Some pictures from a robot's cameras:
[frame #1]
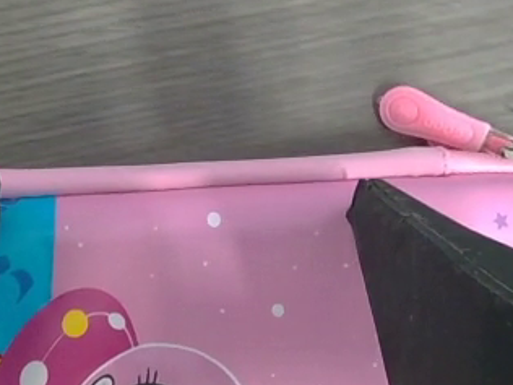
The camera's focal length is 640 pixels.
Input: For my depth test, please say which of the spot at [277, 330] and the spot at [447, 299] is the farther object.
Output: The spot at [277, 330]
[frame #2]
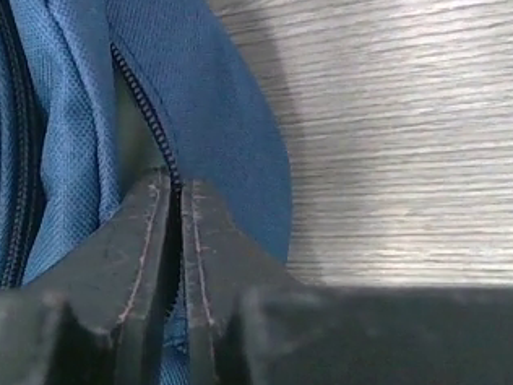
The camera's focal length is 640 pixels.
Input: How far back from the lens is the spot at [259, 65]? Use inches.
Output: 8.4 inches
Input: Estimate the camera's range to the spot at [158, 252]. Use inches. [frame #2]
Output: 3.9 inches
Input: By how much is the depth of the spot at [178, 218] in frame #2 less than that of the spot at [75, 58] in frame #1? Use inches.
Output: 2.0 inches
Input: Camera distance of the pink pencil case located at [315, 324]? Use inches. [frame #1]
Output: 5.8 inches
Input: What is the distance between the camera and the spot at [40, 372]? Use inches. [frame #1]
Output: 5.3 inches
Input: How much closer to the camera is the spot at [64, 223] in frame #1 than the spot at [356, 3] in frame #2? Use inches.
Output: 2.2 inches
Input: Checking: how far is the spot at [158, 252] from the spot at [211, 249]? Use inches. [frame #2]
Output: 0.3 inches
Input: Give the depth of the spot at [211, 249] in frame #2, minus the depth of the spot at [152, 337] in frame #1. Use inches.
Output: -1.6 inches
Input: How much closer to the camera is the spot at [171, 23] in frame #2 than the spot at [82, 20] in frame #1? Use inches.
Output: 1.0 inches
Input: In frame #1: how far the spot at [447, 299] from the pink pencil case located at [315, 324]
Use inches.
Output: 1.9 inches
